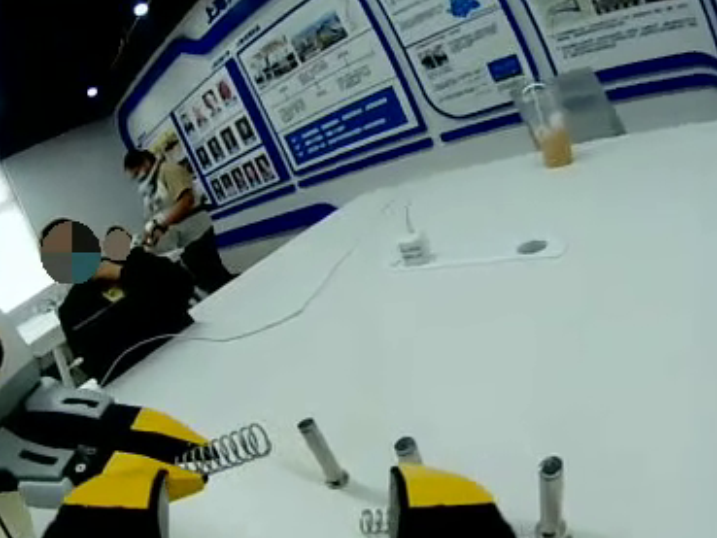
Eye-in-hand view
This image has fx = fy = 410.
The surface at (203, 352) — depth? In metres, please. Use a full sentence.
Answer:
The camera sees the surface at (203, 352) at a depth of 0.587 m.
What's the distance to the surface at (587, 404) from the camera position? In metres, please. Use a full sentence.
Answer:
The surface at (587, 404) lies at roughly 0.236 m from the camera.
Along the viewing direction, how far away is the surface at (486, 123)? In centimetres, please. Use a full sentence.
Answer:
The distance between the lens and the surface at (486, 123) is 209.6 cm.
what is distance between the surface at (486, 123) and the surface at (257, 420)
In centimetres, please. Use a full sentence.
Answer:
Going straight from the surface at (486, 123) to the surface at (257, 420) covers 213.6 cm.
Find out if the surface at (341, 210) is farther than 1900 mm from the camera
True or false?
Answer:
False.
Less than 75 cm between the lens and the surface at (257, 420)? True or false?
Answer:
True.
